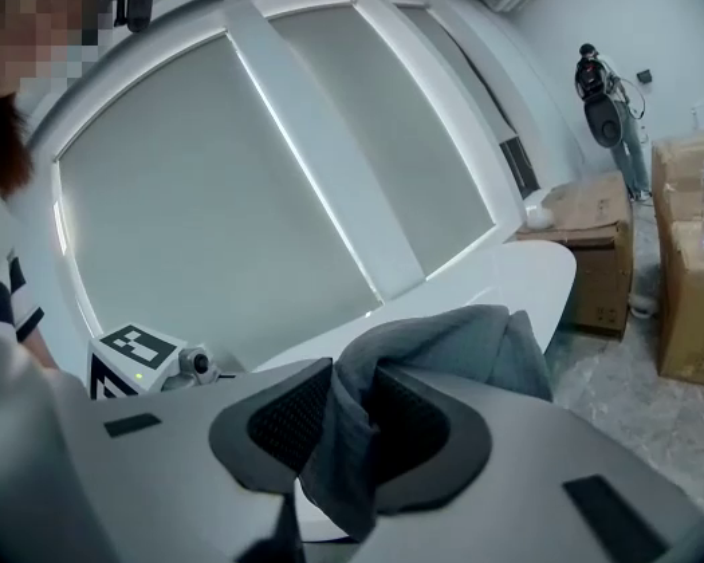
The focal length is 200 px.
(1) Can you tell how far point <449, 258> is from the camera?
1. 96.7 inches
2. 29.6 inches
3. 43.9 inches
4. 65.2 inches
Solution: 3
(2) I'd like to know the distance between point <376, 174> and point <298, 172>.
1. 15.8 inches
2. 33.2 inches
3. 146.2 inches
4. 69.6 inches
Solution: 1
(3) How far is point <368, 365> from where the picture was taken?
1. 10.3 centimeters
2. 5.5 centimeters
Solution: 1
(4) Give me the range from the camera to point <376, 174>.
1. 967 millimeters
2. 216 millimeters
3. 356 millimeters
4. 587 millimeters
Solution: 1
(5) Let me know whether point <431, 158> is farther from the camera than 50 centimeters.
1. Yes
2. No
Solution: 1
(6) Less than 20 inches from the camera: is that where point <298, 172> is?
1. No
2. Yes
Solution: 1
